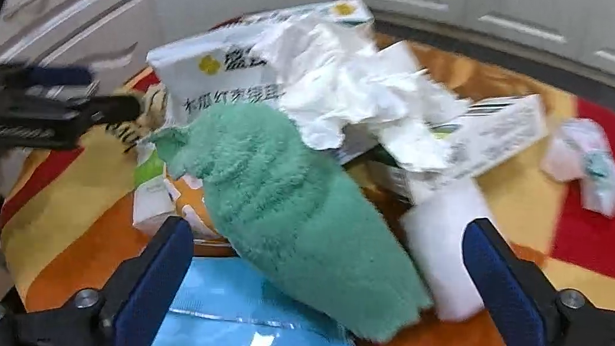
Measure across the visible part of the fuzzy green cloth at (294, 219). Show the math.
Real size ≈ 5.1 cm
Edge pixels: (248, 260), (346, 174)
Size in the image = √((346 − 248)² + (260 − 174)²) = 130 px
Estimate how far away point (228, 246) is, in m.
0.178
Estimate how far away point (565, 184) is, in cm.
20.1
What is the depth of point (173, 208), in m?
0.199
